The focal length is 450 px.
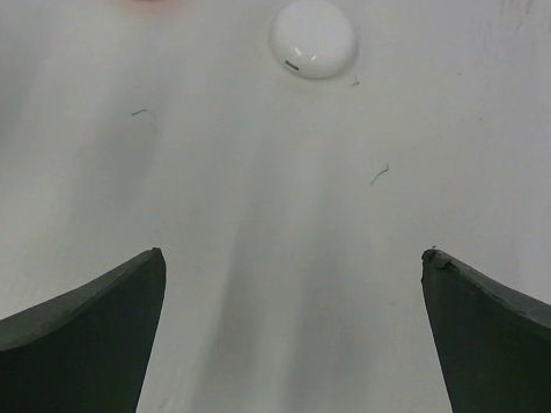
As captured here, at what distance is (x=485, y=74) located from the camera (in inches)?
11.12

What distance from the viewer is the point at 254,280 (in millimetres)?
226

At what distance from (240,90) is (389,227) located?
0.113 m

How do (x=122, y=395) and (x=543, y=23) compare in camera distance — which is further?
(x=543, y=23)

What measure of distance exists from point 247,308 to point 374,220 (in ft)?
0.270

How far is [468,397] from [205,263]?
0.474 feet

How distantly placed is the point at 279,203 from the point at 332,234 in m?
0.033

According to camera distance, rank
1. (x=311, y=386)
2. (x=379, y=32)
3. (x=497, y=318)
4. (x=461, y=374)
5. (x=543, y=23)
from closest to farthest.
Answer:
(x=497, y=318), (x=461, y=374), (x=311, y=386), (x=379, y=32), (x=543, y=23)

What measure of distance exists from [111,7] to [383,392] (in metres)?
0.256

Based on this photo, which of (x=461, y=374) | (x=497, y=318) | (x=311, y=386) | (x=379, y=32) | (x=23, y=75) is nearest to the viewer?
(x=497, y=318)

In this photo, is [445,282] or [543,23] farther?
[543,23]

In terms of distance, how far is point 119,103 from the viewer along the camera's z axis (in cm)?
24.5

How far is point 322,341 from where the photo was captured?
0.221 metres

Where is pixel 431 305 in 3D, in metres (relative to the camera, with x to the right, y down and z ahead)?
(0.049, 0.031, 0.138)

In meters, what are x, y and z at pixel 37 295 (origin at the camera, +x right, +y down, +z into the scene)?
(-0.109, 0.041, 0.212)

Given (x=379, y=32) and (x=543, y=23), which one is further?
(x=543, y=23)

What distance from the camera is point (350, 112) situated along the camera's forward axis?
10.27 inches

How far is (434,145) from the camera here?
0.859 feet

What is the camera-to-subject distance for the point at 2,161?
8.98 inches

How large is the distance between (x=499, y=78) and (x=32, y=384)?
29.9 cm

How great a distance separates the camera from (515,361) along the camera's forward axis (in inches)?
3.33

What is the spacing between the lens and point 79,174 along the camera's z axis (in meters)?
0.231

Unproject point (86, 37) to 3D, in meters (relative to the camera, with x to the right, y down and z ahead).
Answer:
(-0.104, -0.094, 0.254)
